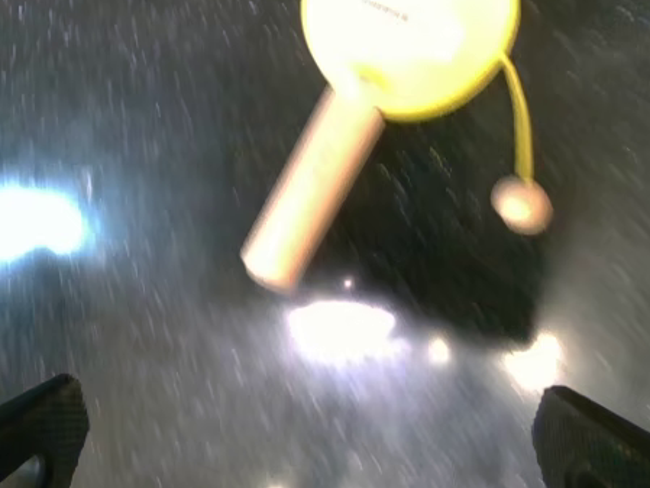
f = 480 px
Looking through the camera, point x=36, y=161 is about 160 millimeters away.
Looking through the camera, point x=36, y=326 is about 172 millimeters away.
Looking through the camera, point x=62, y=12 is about 149 millimeters away.
